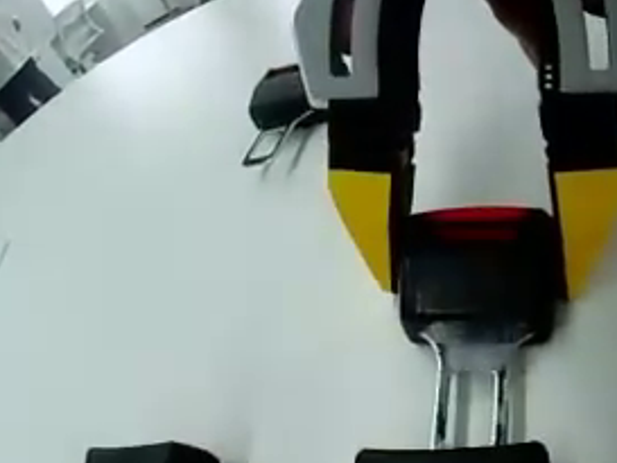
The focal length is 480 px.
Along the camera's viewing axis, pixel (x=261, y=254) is 21.5 centimeters out.
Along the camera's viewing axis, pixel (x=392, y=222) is 15.2 centimeters out.
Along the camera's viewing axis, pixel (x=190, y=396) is 18.2 centimeters out.
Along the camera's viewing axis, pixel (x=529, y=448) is 9.3 centimeters out.
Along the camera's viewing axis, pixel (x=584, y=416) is 11.4 centimeters out.
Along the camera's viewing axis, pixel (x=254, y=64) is 37.4 centimeters out.
